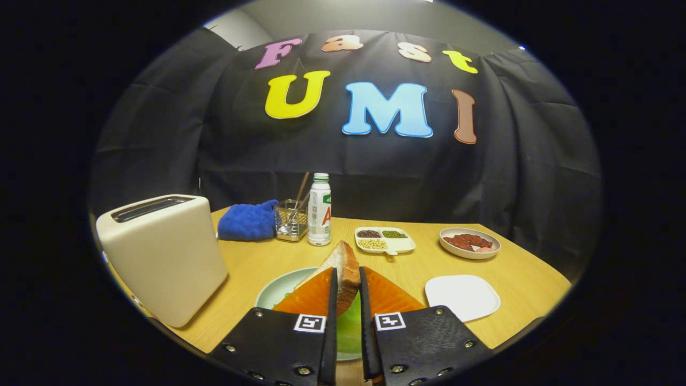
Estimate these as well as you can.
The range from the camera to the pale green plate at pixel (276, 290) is 223 millimetres.
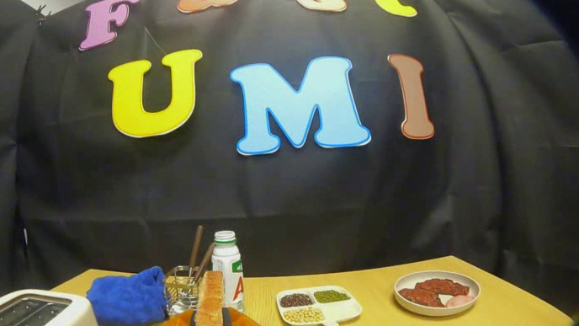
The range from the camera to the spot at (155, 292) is 429 millimetres.
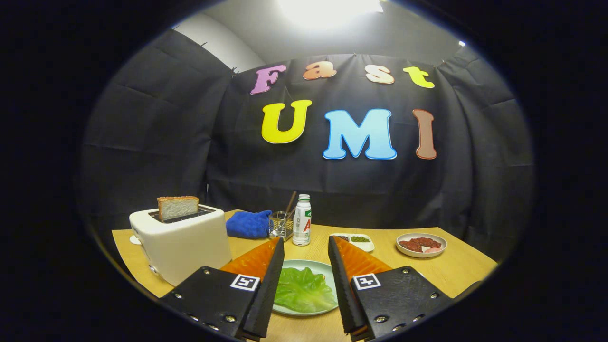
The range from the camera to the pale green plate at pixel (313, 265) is 349 millimetres.
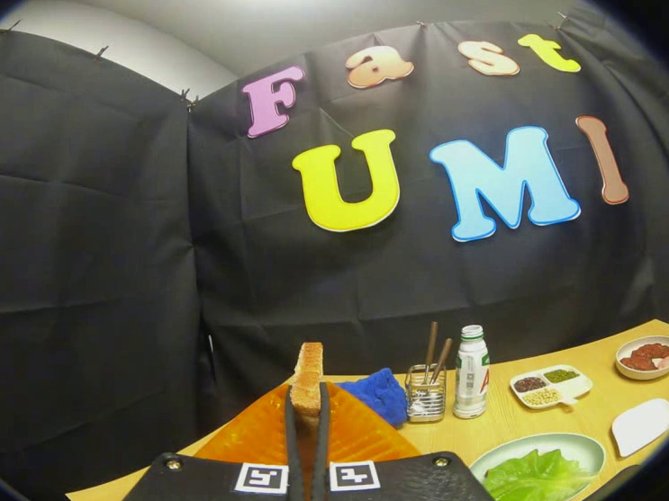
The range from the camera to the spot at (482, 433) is 366 millimetres.
